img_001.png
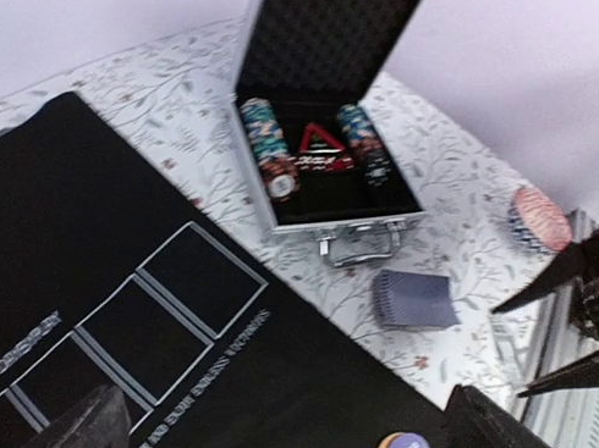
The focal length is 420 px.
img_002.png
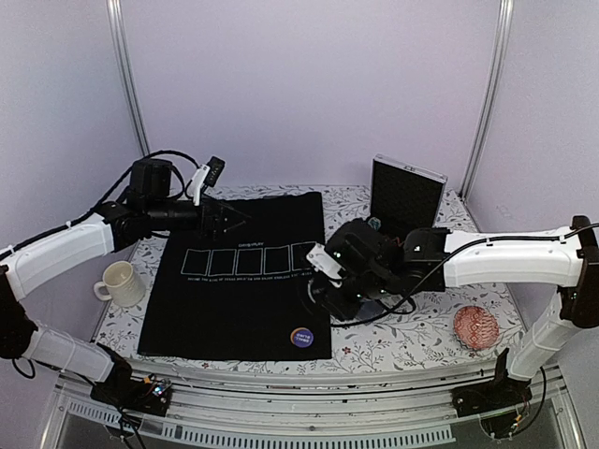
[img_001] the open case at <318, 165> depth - 50.2 cm.
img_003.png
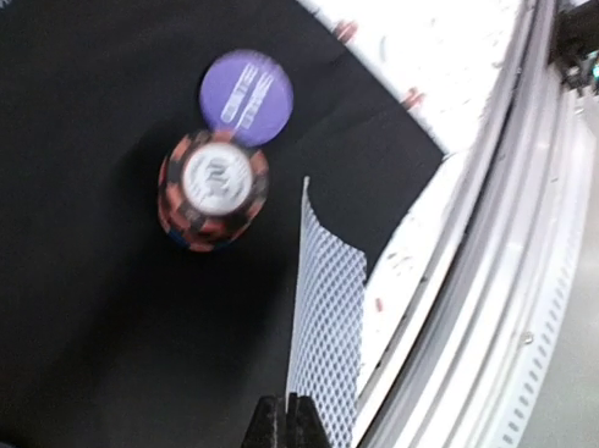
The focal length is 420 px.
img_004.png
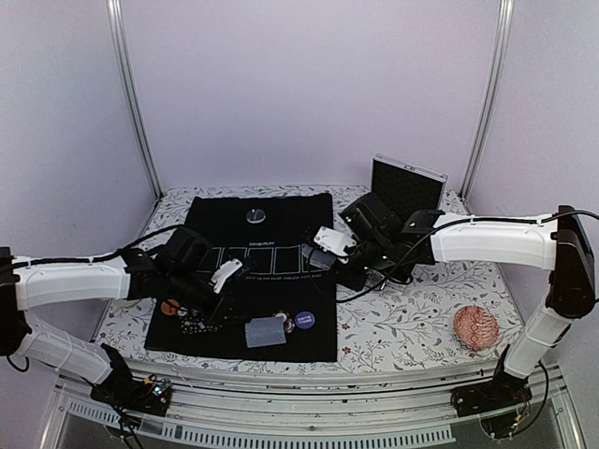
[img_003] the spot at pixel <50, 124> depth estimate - 15.3 cm.
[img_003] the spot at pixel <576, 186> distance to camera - 35.7 cm.
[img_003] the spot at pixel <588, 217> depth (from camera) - 36.2 cm.
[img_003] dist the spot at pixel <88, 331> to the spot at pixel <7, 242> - 4.9 cm.
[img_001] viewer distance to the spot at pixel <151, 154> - 45.5 cm.
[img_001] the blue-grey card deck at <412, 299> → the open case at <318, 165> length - 19.7 cm.
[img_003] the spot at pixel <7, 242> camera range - 13.9 cm.
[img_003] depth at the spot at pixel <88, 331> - 15.1 cm.
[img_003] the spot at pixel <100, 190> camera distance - 16.1 cm.
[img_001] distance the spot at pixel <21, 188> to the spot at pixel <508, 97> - 78.1 cm.
